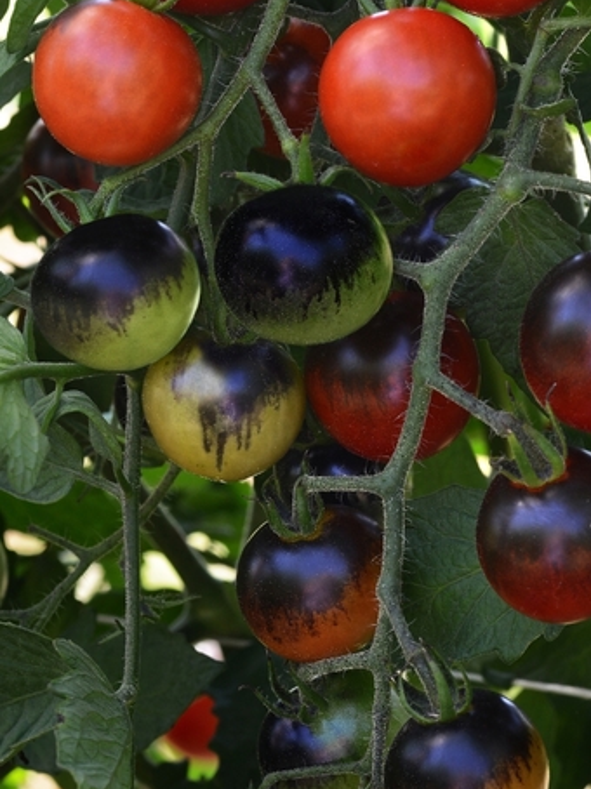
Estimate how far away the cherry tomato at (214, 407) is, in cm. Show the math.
Edge pixels: (143, 407), (305, 407)
Actual size ≈ 3.3 cm
Size in pixels = 305 - 143 = 162 px
Focal length ≈ 5450 px
Distance from the camera = focal length * actual size / size in pixels = 5450 * 3.3 / 162 = 111.0 cm
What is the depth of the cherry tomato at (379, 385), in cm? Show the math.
Edge pixels: (305, 375), (479, 375)
Actual size ≈ 3.6 cm
Size in pixels = 479 - 305 = 174 px
Distance from the camera = focal length * actual size / size in pixels = 5450 * 3.6 / 174 = 112.8 cm
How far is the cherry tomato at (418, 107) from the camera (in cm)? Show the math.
Edge pixels: (409, 6), (409, 186)
Actual size ≈ 3.6 cm
Size in pixels = 186 - 6 = 180 px
Distance from the camera = focal length * actual size / size in pixels = 5450 * 3.6 / 180 = 109.0 cm
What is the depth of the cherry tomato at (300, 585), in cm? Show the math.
Edge pixels: (327, 510), (326, 659)
Actual size ≈ 3.1 cm
Size in pixels = sqrt((327 - 326)^2 + (659 - 510)^2) = 149 px
Distance from the camera = focal length * actual size / size in pixels = 5450 * 3.1 / 149 = 113.4 cm
